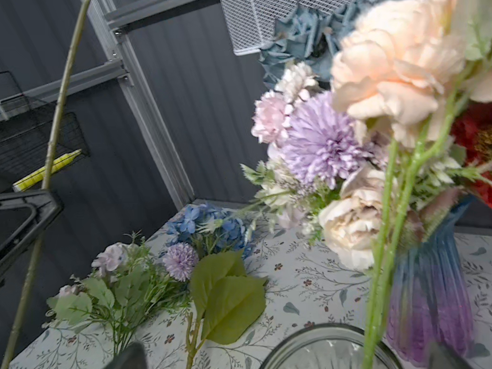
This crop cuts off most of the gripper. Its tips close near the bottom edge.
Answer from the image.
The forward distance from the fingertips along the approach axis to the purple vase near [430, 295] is 19.0 cm.
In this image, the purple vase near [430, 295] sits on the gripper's right.
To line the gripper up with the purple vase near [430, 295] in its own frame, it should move 15.4 cm to the right and 17.2 cm down.
